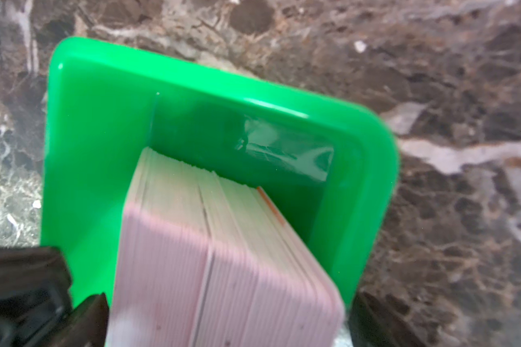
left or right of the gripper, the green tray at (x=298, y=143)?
right
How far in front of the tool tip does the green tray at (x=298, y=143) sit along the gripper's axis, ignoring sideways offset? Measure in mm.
25
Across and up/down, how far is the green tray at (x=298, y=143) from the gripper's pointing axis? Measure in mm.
right 25, up 47
